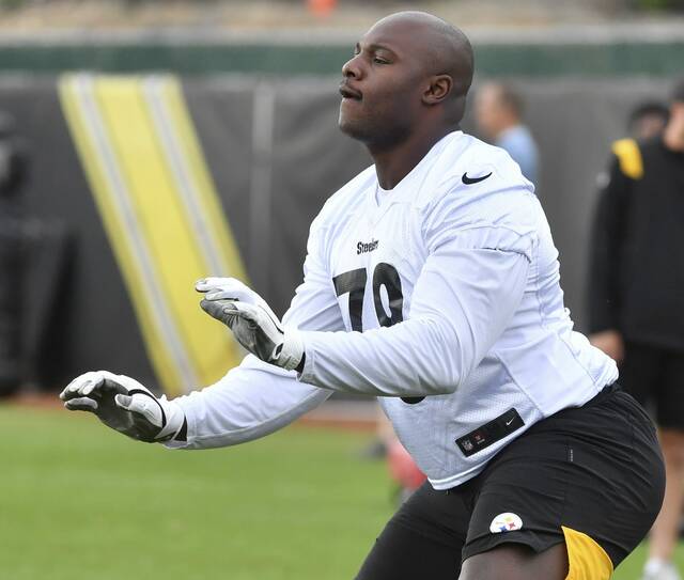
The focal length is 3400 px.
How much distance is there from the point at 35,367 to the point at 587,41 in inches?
258

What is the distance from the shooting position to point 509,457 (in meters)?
8.66

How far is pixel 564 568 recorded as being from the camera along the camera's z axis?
27.1 ft

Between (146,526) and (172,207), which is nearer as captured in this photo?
(146,526)

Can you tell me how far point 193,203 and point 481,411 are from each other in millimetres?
22116

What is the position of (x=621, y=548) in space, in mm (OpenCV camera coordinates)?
(708, 656, 8617)

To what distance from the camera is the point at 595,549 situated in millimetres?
8406

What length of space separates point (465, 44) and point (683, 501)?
8291mm

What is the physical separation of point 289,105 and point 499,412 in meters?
21.5

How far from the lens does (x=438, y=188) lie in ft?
28.1

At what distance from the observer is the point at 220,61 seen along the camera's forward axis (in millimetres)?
34281

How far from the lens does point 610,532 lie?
8516mm

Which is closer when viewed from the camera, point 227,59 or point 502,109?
point 502,109

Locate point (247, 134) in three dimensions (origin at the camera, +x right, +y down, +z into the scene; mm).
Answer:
(-850, -1402, 30547)

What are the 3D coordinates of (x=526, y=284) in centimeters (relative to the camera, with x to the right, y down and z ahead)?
(46, -1, 851)

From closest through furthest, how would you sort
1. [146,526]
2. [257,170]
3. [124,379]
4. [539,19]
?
[124,379] < [146,526] < [257,170] < [539,19]

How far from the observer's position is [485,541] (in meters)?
8.27

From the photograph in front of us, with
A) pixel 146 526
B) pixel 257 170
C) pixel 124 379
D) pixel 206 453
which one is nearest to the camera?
pixel 124 379

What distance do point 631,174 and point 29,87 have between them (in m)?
17.1

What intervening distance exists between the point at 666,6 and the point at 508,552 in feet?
177

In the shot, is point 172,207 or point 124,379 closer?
point 124,379

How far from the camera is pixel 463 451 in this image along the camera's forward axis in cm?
880

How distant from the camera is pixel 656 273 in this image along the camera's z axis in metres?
16.2
